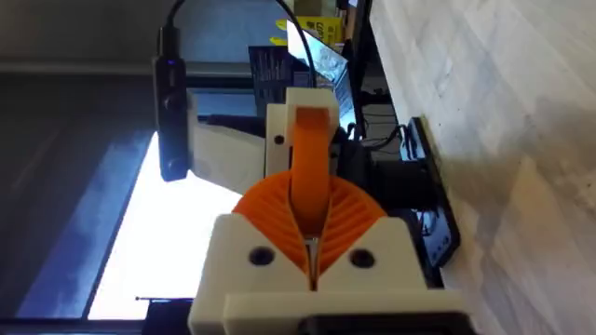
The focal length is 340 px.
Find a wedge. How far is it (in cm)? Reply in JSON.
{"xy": [312, 148], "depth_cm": 15.9}
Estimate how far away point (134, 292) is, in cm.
223.8
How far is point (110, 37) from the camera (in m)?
3.239
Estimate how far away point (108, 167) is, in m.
2.834
